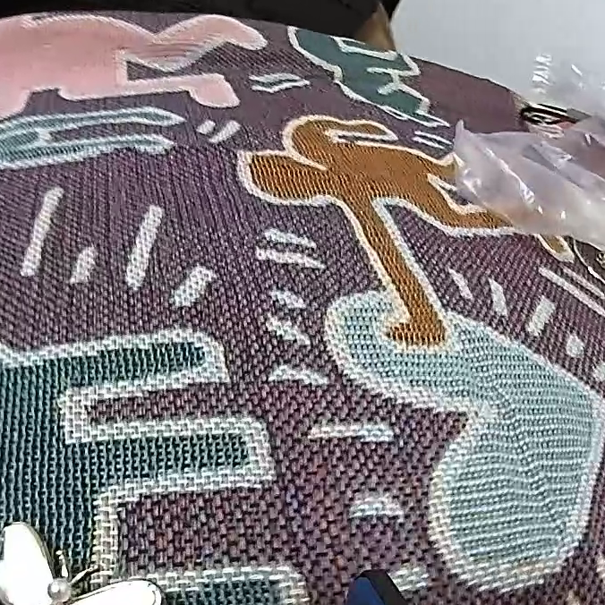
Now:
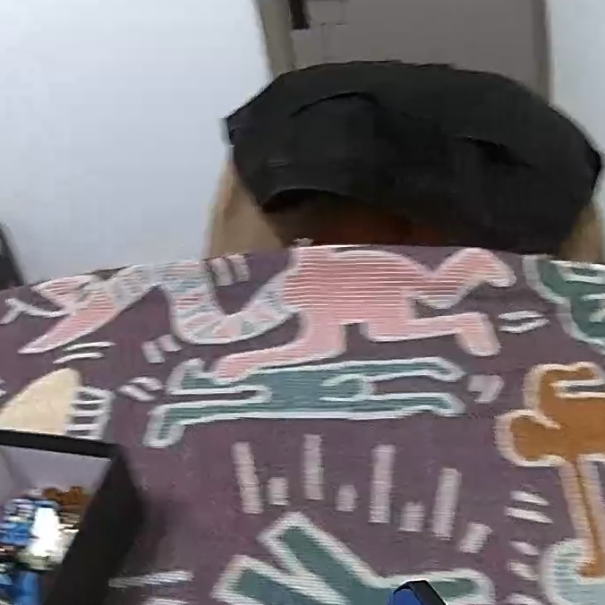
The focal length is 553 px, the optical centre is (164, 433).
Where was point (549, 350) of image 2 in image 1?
[317, 107]
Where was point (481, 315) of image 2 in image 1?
[222, 76]
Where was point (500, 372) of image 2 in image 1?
[244, 119]
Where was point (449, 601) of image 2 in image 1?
[145, 379]
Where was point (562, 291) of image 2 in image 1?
[336, 61]
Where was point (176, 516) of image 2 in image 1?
out of view
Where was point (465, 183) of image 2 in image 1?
out of view
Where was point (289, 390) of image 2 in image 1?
out of view
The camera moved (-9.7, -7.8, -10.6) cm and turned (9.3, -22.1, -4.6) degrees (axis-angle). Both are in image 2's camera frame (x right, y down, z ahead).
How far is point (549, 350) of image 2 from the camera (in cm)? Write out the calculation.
Same point in image 1: (317, 107)
Lens distortion: too large to triangulate
Estimated depth ≈ 36.6 cm
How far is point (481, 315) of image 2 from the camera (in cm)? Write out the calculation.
Same point in image 1: (222, 76)
Lens distortion: too large to triangulate
Estimated depth ≈ 41.4 cm
